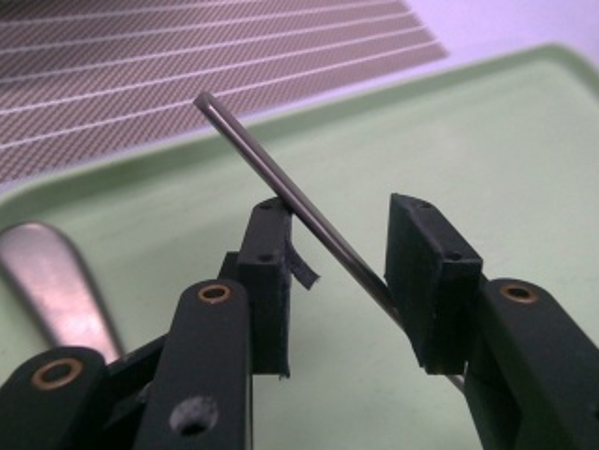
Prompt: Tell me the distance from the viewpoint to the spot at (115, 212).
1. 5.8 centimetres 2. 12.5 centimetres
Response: 2

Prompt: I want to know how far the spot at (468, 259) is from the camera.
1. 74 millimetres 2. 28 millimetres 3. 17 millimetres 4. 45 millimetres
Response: 1

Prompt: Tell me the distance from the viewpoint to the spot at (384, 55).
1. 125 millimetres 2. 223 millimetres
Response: 2

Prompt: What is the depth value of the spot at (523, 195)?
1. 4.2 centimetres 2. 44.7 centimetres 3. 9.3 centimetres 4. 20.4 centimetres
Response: 4

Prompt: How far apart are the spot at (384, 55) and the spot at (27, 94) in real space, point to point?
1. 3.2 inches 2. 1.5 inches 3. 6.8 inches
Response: 3

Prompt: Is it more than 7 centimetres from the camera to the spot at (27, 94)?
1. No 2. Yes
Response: 2

